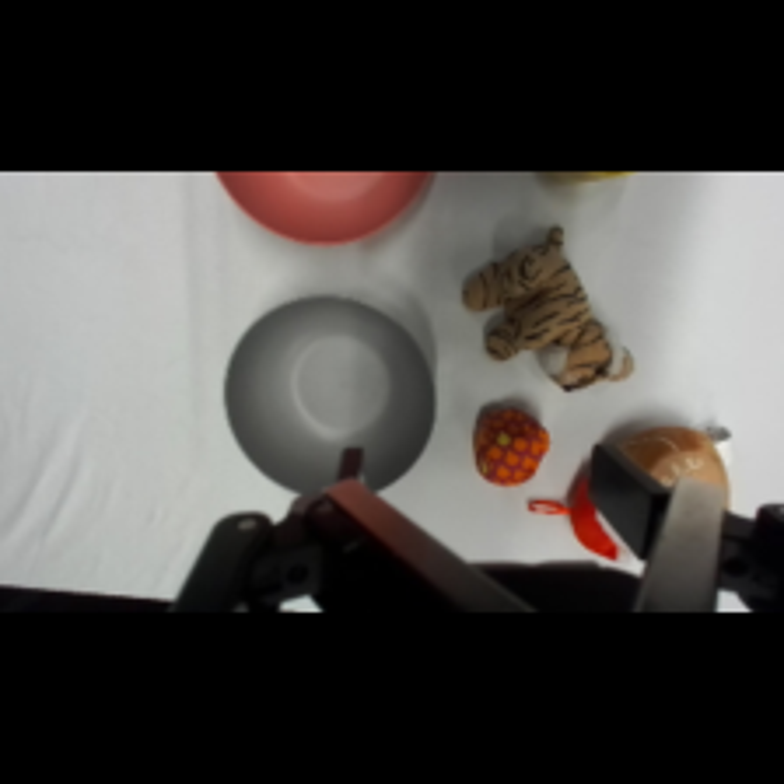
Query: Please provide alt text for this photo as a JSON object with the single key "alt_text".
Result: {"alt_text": "A robot gripper over a white surface holding a grey bowl, part of a reddish-pink bowl, a striped toy tiger, and several small colourful objects."}
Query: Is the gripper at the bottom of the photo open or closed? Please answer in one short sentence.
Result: The gripper is open.
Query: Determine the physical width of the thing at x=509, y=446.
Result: 2.4 inches
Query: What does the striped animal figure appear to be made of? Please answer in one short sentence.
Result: It appears to be made of soft plush fabric.
